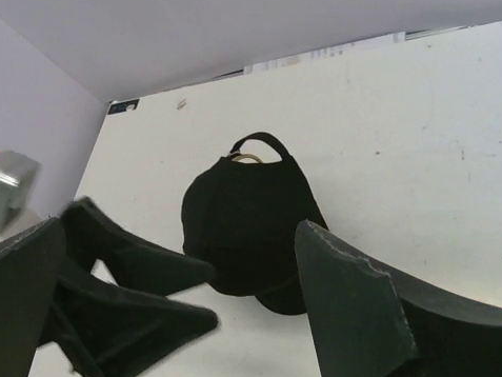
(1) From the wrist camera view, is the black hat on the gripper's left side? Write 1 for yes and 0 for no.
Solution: 0
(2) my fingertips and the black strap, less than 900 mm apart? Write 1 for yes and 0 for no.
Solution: 1
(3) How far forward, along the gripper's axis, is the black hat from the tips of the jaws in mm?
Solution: 172 mm
